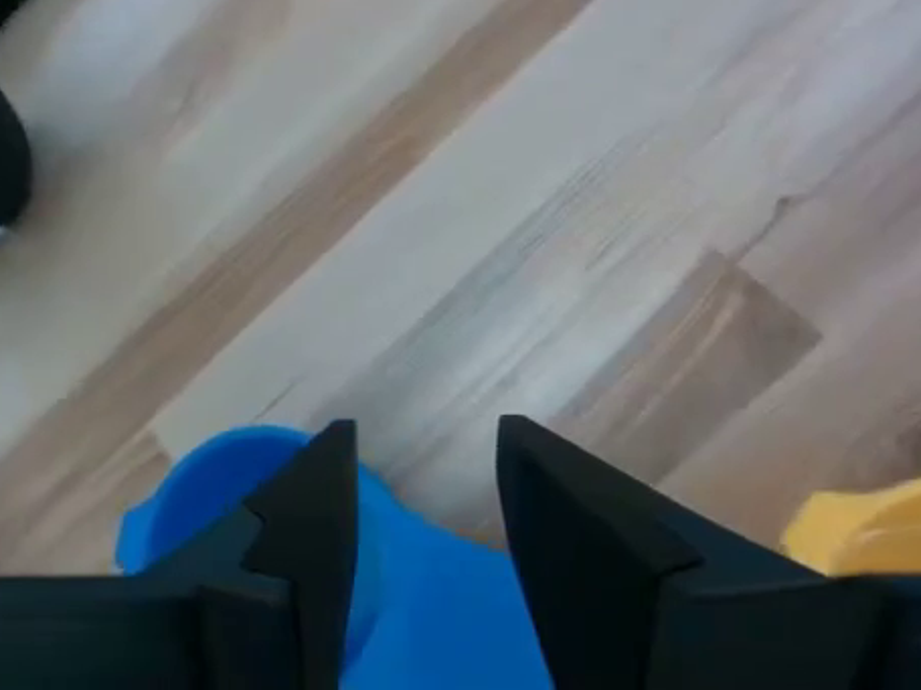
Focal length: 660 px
**Question:** How far does the hand need to go straight ahead to be even with the blue measuring cup at 207,486? [cm] Round it.
**Answer:** 7 cm.

**Question:** how much do we translate the arm in the plane perpendicular to the gripper's axis to target the blue measuring cup at 207,486
[cm] Round it.
**Answer:** Left by 6 cm, down by 5 cm.

